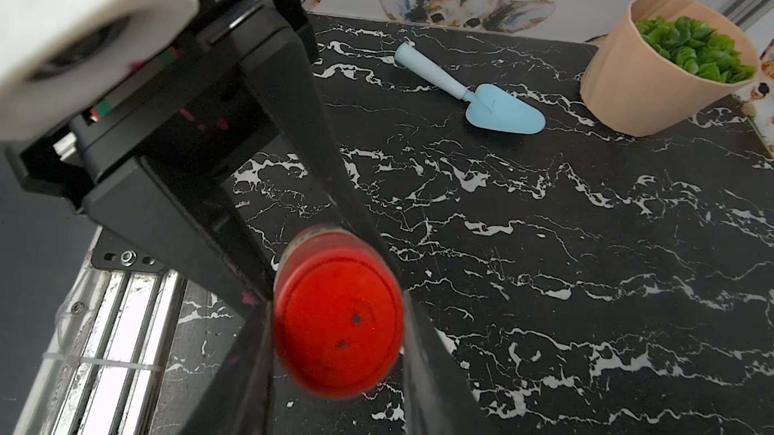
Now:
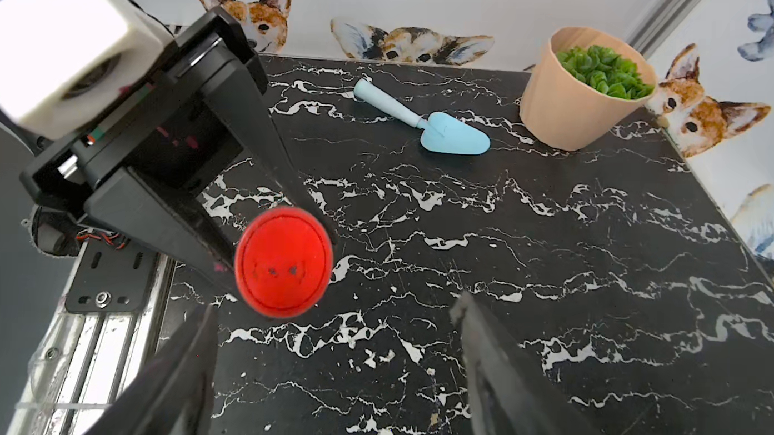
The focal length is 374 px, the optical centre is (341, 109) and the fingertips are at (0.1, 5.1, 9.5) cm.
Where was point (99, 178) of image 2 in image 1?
[102, 170]
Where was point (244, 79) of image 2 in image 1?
[296, 55]
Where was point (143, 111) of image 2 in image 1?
[163, 85]
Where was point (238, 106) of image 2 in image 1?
[284, 87]
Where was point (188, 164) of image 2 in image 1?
[215, 149]
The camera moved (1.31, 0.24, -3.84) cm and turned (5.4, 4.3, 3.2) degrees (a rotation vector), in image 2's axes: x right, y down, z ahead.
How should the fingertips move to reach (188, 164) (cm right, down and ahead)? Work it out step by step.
Same point in image 1: (215, 149)
Lens distortion: small, but non-square pixels can throw off triangulation
Depth by eye ≈ 17.4 cm
Right of the camera ≈ -7.1 cm
Down from the camera ≈ 2.4 cm
Offset = (right, down, depth) − fingertips = (-7.1, 2.4, 17.4) − (0.1, 5.1, 9.5) = (-7.2, -2.7, 7.9) cm
Is that point where the fingertips would close? no
